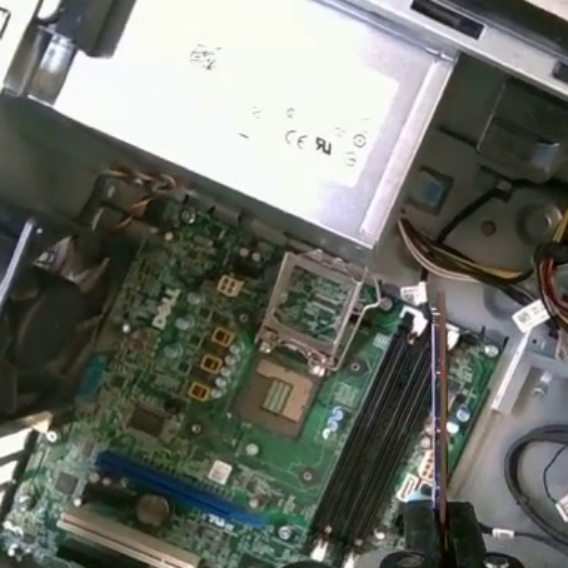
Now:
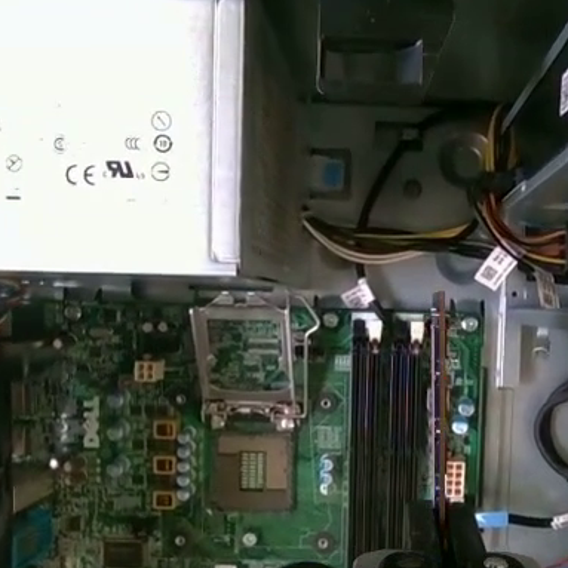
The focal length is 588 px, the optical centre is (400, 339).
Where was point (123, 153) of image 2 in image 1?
[330, 136]
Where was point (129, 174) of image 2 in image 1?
[328, 152]
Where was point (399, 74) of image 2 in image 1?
[534, 158]
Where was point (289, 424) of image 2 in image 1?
[320, 372]
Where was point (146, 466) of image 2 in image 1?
[194, 359]
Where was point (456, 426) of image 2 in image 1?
[449, 425]
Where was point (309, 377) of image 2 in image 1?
[351, 342]
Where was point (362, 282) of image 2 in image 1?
[422, 285]
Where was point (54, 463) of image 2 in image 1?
[126, 328]
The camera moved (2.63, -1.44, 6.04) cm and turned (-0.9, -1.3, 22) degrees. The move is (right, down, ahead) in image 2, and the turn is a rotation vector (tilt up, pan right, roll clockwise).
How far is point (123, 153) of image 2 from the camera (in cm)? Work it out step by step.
In image 1: (330, 136)
Lens distortion: small
Corrected for the turn = (330, 136) rotated by (0.9, 1.3, -22) degrees = (270, 165)
Shift in x = 270 - 123 = 147 px
Pixels from centre = 270 - 400 = -130 px
Depth = (focal length * move right - pixels from centre * move ahead) / shift = (588 * 2.63 - (-130) * 6.04) / 147 = (1546.44 - (-785.2)) / 147 = 2331.64 / 147 = 15.9 cm
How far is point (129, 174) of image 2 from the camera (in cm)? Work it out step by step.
In image 1: (328, 152)
Lens distortion: small
Corrected for the turn = (328, 152) rotated by (0.9, 1.3, -22) degrees = (274, 181)
Shift in x = 274 - 129 = 145 px
Pixels from centre = 274 - 400 = -126 px
Depth = (focal length * move right - pixels from centre * move ahead) / shift = (588 * 2.63 - (-126) * 6.04) / 145 = (1546.44 - (-761.04)) / 145 = 2307.48 / 145 = 15.9 cm
